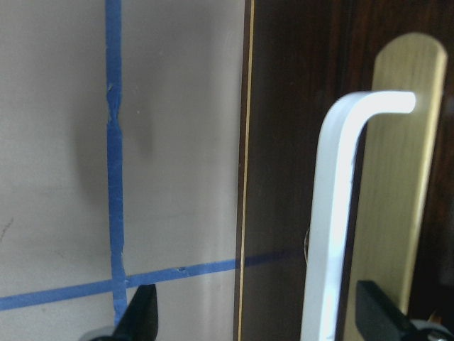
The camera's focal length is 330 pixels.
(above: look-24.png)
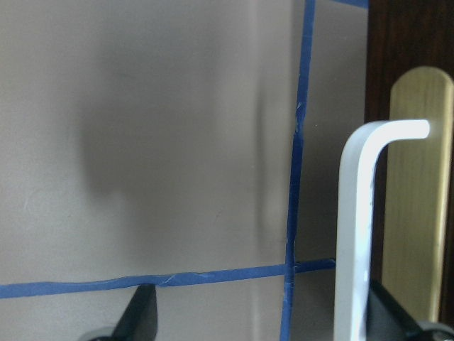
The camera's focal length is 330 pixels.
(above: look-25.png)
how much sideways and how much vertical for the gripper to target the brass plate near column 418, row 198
right: 3.0 inches, then up: 1.8 inches
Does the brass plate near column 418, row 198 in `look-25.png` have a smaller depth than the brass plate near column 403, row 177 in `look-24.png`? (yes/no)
no
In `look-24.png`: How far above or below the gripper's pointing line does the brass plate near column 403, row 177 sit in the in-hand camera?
up: 2.3 inches
